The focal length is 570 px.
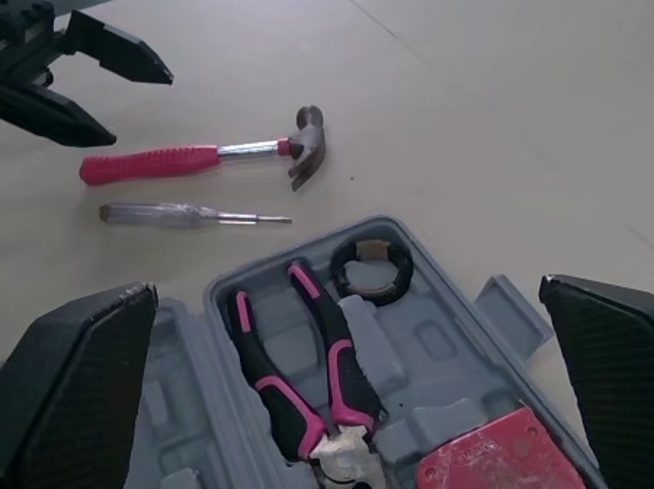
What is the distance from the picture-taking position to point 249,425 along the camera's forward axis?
254 millimetres

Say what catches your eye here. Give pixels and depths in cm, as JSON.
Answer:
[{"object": "tape roll", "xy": [372, 263], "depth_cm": 32.5}, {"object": "pliers", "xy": [348, 377], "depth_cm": 26.2}]

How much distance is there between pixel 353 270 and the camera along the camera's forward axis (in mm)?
320

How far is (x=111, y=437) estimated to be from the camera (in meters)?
0.07

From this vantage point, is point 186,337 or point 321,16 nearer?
point 186,337

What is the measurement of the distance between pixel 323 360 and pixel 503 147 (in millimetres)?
216

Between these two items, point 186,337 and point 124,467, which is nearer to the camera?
point 124,467

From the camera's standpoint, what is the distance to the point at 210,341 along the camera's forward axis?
0.29 meters

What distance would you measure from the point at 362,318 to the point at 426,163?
15.3 centimetres

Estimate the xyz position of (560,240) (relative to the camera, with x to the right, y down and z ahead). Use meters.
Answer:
(0.136, -0.003, 0.339)

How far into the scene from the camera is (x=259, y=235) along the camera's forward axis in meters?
0.37

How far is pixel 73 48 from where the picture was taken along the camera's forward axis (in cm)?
37.4

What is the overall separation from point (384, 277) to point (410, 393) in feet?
0.23

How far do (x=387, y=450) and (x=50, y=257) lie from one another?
258 mm

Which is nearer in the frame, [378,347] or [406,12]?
[378,347]

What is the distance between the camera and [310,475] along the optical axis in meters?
0.24

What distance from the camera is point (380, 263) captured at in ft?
1.06

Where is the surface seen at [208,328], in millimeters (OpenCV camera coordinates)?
(-61, 44, 295)
